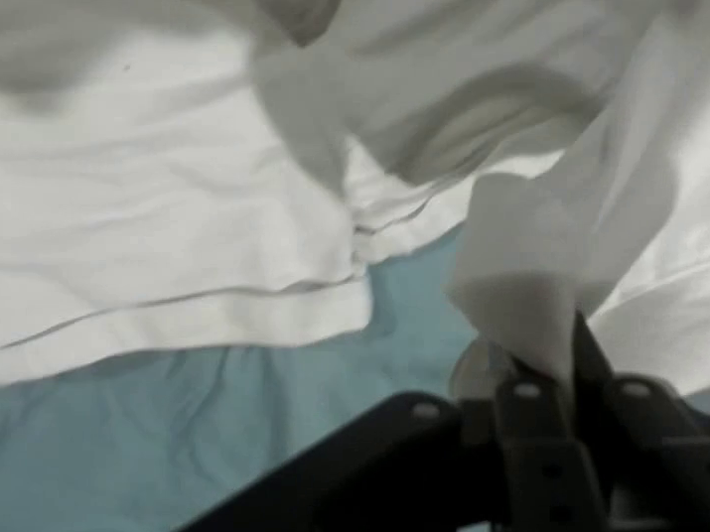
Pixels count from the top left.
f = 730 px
Along the camera's viewing axis, point 115,270 is 421 mm out.
Point 94,229 and point 238,86 sit about 113 mm from each other.
The depth at point 330,22 is 375 mm.
Comparing point 377,382 with point 411,59, the object at greater depth is point 377,382.
The camera's distance to point 238,86 comes out to 382 mm.
A straight line from point 115,270 to point 411,59 would be 201 mm long.
In this photo, of point 15,475 and point 94,229, the one closer to the camera is point 94,229.
